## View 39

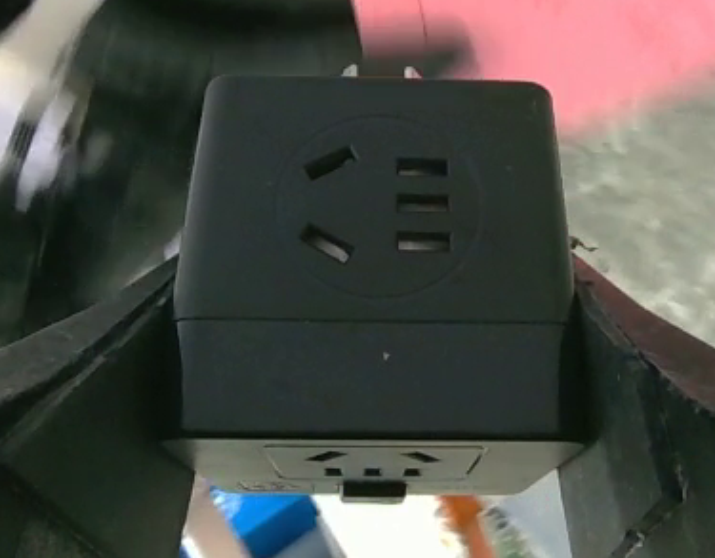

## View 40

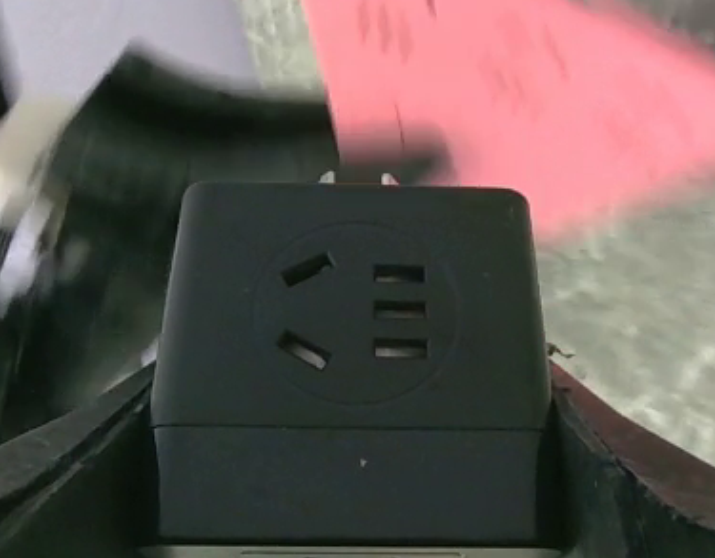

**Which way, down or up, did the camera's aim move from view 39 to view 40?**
up

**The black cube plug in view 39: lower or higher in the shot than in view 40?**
higher

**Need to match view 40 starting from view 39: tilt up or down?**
up

